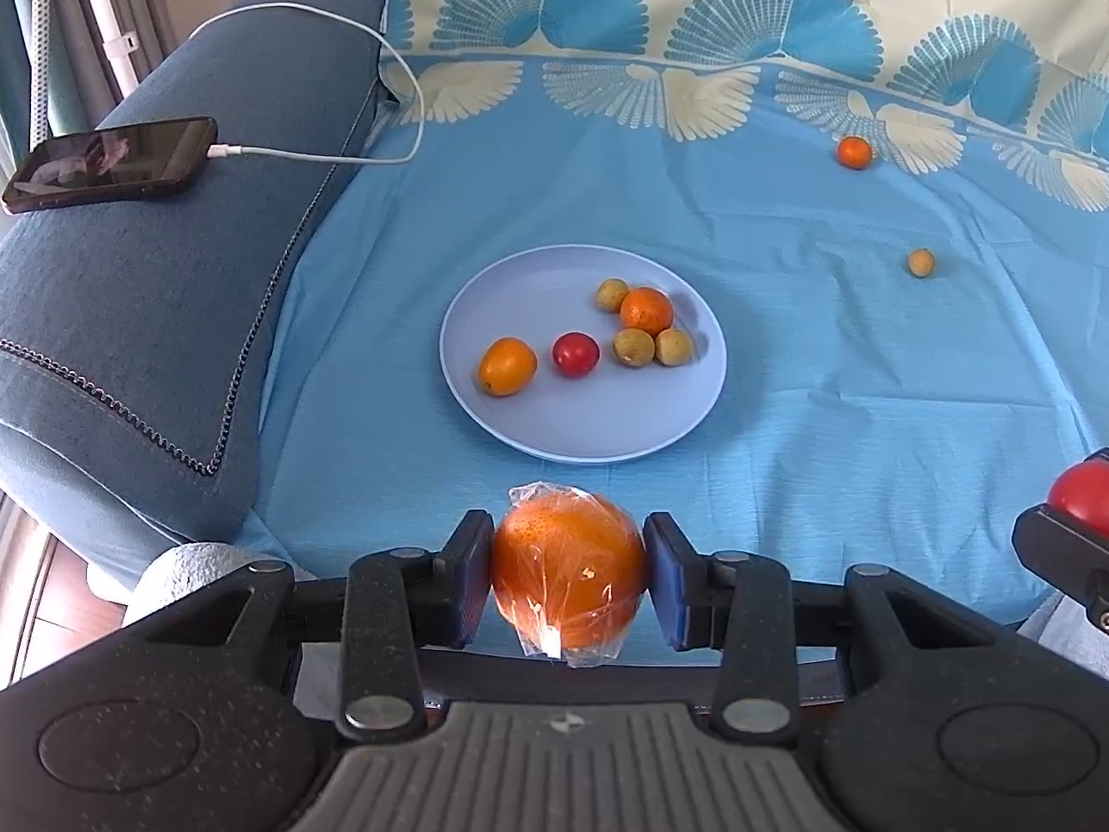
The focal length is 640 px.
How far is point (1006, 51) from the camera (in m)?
0.63
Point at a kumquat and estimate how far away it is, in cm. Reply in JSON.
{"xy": [507, 366], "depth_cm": 41.9}
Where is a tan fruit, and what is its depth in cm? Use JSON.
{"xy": [920, 263], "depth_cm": 52.9}
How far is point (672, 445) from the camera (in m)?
0.42
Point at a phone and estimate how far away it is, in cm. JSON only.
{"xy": [113, 164], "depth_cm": 32.9}
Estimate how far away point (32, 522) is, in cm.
79.4
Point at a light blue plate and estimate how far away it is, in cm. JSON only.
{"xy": [591, 429], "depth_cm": 42.1}
